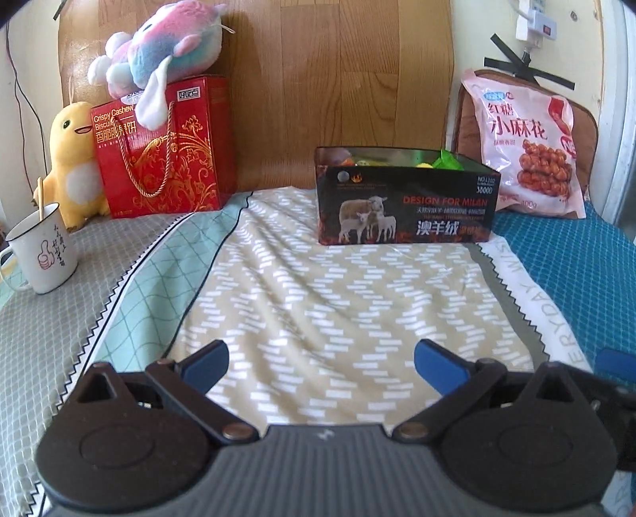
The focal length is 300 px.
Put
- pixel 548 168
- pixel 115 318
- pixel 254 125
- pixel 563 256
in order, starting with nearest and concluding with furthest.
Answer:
pixel 115 318, pixel 563 256, pixel 548 168, pixel 254 125

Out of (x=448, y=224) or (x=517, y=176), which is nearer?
(x=448, y=224)

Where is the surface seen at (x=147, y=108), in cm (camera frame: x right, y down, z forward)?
(-21.5, -19.9, 27.0)

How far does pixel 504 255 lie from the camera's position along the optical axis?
283mm

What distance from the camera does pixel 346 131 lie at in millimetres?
447

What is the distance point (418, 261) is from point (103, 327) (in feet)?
0.977

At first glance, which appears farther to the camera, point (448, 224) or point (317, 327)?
point (448, 224)

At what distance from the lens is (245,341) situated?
0.198 m

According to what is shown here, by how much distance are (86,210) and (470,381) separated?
558 millimetres

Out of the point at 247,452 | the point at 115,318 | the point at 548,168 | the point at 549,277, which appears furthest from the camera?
the point at 548,168

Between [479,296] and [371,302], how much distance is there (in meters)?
0.098

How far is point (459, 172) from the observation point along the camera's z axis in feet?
0.872

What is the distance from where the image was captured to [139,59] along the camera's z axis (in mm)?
240

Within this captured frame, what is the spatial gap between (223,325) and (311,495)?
0.187m

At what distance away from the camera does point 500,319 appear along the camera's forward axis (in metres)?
0.210

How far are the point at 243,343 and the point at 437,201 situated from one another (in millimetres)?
229

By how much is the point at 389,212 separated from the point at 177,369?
0.815 ft

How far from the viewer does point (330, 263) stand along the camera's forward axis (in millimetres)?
276

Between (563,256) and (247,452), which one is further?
(563,256)

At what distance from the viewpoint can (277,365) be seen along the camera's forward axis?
185 mm

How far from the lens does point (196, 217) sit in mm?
374

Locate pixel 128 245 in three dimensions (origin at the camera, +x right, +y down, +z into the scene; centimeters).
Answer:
(-24.2, -3.4, 30.6)

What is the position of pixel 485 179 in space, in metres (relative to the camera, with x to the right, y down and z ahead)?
(0.170, -0.100, 0.271)
